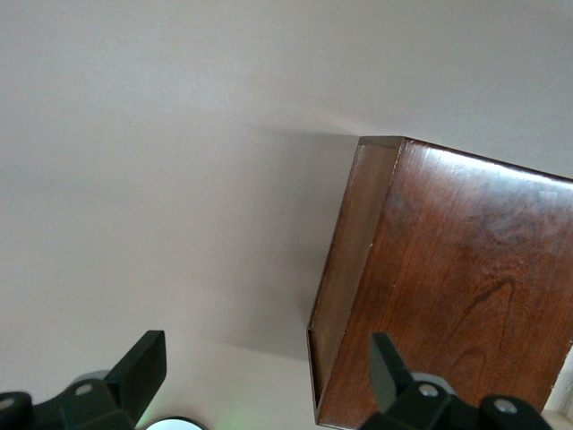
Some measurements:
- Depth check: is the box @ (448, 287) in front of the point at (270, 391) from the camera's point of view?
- Yes
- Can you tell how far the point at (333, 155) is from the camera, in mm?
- I'd say 552 millimetres.
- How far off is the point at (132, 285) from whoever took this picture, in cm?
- 60.1 centimetres or so.
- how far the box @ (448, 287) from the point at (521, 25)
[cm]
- I'd say 42.1 centimetres.
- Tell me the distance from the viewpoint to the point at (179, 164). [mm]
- Looks like 554 millimetres.
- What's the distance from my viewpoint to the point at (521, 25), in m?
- About 0.509 metres from the camera.
